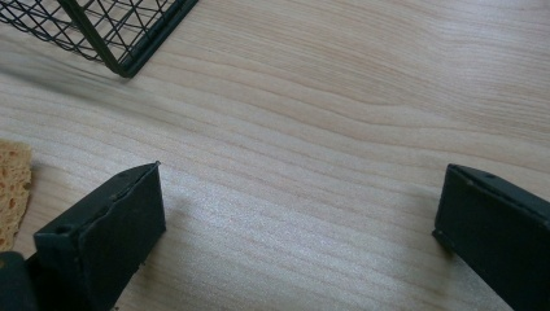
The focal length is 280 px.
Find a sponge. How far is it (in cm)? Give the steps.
Position in the image: (13, 188)
Edges: (16, 141), (16, 235)
Size in pixels = 235 − 141 = 94 px
True size ≈ 3.2 cm
Distance from the camera = focal length × true size / size in pixels = 280 × 3.2 / 94 = 9.5 cm
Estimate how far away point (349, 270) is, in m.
0.09
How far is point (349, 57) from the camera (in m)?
0.13
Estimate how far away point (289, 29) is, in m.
0.14
